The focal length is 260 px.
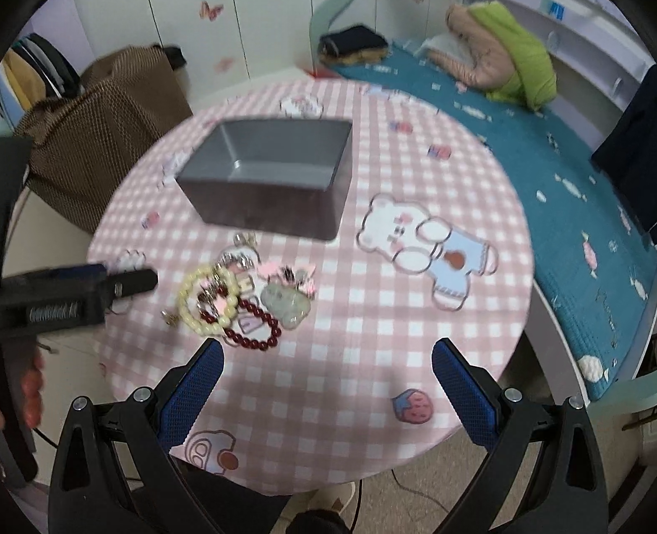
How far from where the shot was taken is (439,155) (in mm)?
275

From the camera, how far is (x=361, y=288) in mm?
207

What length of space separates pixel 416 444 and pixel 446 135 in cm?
35.4

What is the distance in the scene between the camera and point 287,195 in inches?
7.20

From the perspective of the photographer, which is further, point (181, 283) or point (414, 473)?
point (414, 473)

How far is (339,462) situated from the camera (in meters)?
0.15

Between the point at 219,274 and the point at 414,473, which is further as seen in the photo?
the point at 414,473

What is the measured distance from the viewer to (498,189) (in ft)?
0.81

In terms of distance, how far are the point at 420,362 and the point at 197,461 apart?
197mm

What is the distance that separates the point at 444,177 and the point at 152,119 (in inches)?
29.16

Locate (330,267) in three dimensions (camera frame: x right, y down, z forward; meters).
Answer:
(0.002, 0.000, 0.217)

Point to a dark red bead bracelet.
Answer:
(253, 331)

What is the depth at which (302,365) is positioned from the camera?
0.18 m

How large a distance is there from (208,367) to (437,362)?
0.333 ft

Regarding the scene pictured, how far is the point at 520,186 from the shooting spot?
2.010ft

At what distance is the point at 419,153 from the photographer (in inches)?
10.91

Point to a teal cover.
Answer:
(559,184)

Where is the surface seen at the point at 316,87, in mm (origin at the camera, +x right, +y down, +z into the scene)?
(-21, -313, 372)

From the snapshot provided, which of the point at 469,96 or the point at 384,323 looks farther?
the point at 469,96
